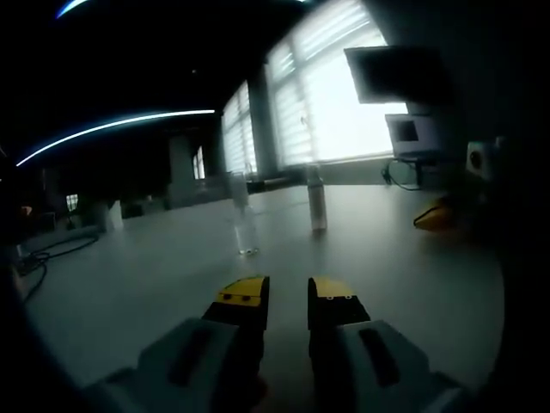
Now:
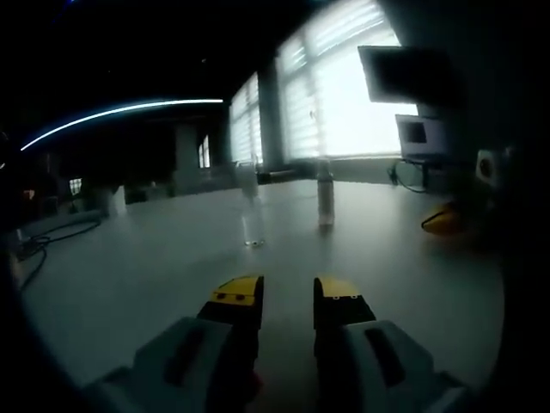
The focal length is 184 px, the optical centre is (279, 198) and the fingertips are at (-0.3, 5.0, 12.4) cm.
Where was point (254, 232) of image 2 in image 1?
[248, 241]
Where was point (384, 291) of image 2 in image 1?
[380, 294]
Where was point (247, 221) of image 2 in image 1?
[240, 231]
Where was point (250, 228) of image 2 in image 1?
[243, 237]
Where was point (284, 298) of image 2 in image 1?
[278, 303]
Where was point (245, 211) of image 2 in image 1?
[237, 220]
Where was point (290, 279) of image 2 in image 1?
[284, 284]
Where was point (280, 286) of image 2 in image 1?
[275, 291]
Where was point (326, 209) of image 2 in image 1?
[319, 214]
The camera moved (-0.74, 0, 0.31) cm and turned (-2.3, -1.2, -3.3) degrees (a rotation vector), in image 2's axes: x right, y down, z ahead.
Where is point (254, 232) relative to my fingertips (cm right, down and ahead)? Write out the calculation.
Match in image 1: (248, 241)
Lens distortion: small
Corrected for the turn = (248, 241) rotated by (2.3, 1.2, 3.3) degrees = (250, 231)
Parallax in x = 250 - 254 = -4 px, too small to triangulate
Depth ≈ 26.6 cm
Right of the camera = (x - centre x) · depth / focal length = (254 - 279) · 26.6 / 184 = -3.6 cm
Down from the camera = (y - centre y) · depth / focal length = (232 - 198) · 26.6 / 184 = 4.9 cm
From the fingertips = (right, down, depth) - fingertips = (-3.6, 4.9, 26.6) - (-0.3, 5.0, 12.4) = (-3.3, -0.1, 14.2) cm
Between the fingers? no
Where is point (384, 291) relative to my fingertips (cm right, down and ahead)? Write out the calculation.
Match in image 1: (380, 294)
Lens distortion: too large to triangulate
Depth ≈ 13.3 cm
Right of the camera ≈ 9.6 cm
Down from the camera ≈ 8.5 cm
From the fingertips = (right, down, depth) - fingertips = (9.6, 8.5, 13.3) - (-0.3, 5.0, 12.4) = (9.9, 3.5, 0.9) cm
Between the fingers? no
